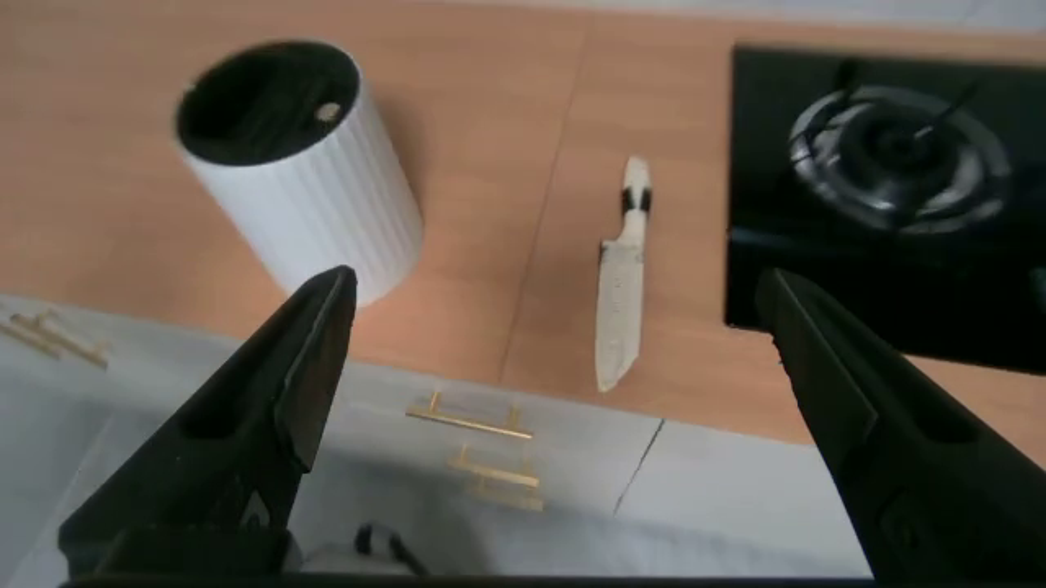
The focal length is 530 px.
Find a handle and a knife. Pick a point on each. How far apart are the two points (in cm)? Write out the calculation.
Handle: pixel (427, 414), depth ≈ 61.6 cm
Knife: pixel (618, 304), depth ≈ 50.6 cm
Difference across the image ≈ 23.8 cm
Depth difference = 61.6 - 50.6 = 11.0 cm
Distance = sqrt(difference across the image^2 + depth difference^2) = sqrt(23.8^2 + 11.0^2) = 26.2 cm
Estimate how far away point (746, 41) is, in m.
0.715
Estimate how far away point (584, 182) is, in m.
0.600
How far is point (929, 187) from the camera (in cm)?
56.5
